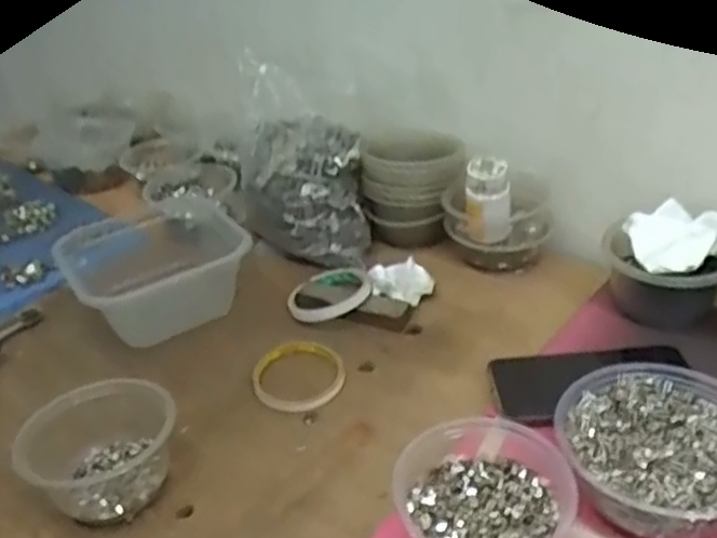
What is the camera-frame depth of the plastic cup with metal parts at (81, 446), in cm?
56.8
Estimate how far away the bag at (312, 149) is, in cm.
81.6
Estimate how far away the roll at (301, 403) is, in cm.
67.3
